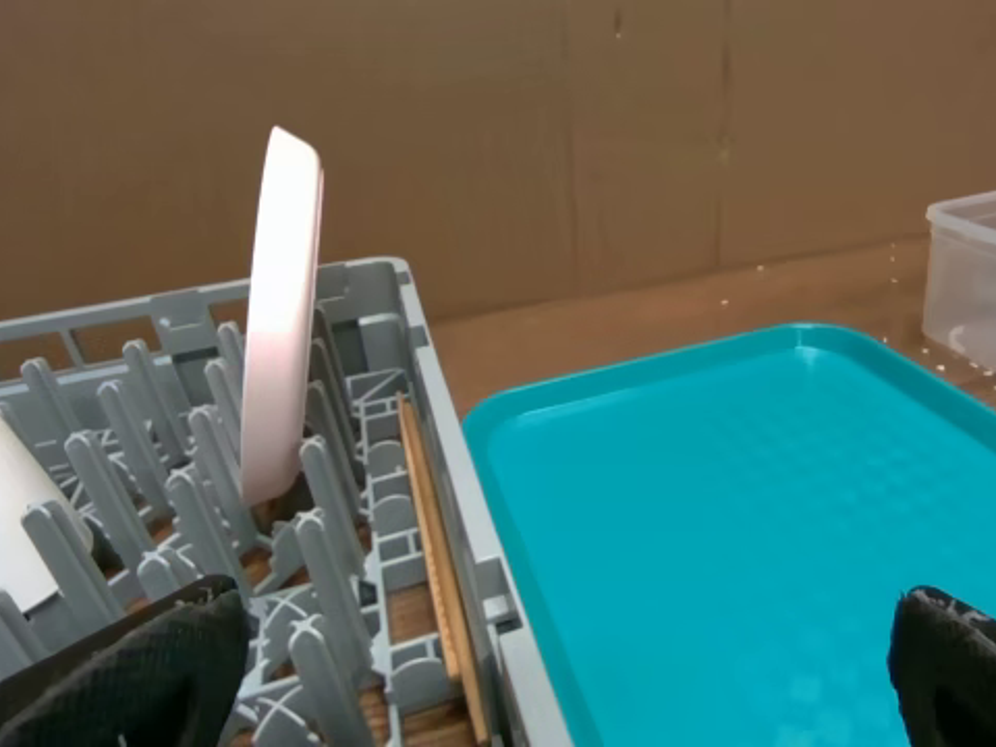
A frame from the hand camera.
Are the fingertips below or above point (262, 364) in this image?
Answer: In the image, the fingertips are below point (262, 364).
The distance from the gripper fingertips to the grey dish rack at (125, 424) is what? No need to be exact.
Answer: It's 0.35 m.
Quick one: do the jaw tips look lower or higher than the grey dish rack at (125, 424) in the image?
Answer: In the image, the jaw tips appear lower than the grey dish rack at (125, 424).
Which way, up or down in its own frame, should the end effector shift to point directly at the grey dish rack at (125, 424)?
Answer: The gripper should go down.
